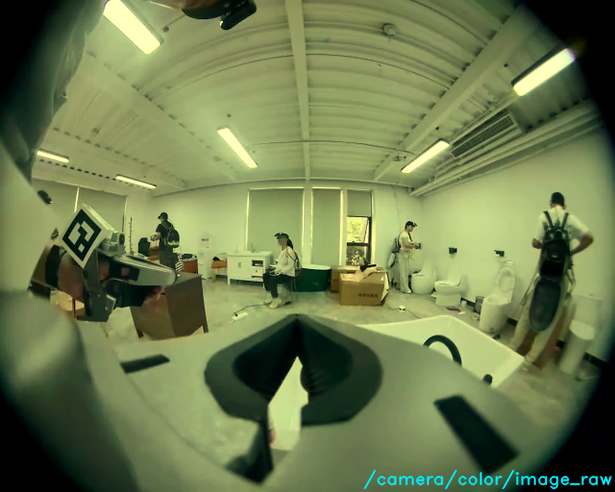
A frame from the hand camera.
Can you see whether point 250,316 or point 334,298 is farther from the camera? Point 334,298
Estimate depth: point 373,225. ~3.5m
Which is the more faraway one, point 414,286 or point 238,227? Point 238,227
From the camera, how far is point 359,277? ~2.5m
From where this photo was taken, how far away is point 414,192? ~3.1m
